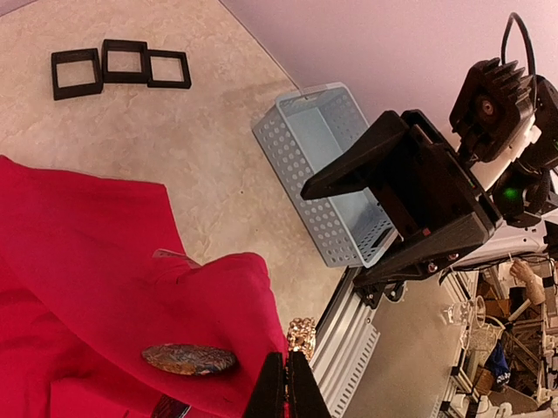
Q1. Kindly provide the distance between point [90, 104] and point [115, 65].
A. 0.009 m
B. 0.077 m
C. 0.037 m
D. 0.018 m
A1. B

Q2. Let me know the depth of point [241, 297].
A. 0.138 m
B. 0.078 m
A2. A

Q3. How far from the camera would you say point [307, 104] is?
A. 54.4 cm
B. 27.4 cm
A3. A

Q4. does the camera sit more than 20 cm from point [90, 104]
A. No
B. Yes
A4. B

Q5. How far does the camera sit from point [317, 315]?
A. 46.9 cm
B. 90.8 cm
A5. A

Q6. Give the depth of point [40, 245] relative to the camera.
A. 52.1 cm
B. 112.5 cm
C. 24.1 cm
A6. C

